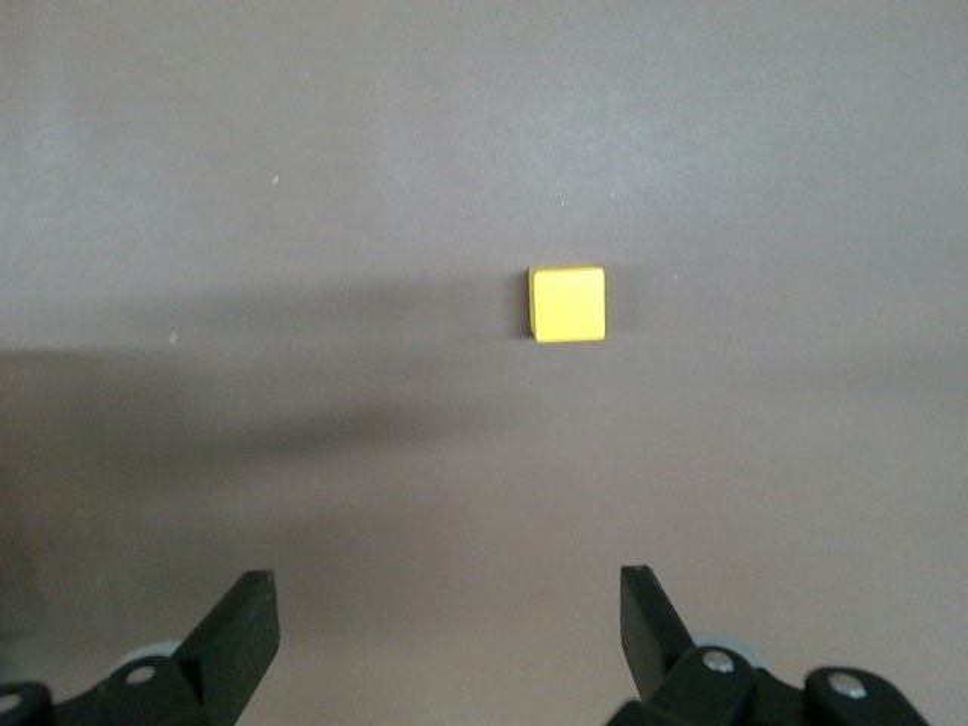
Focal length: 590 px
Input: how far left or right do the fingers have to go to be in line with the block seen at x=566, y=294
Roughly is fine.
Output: 7 centimeters right.
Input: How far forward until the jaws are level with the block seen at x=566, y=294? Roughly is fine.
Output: Roughly 26 centimeters ahead of the tips.
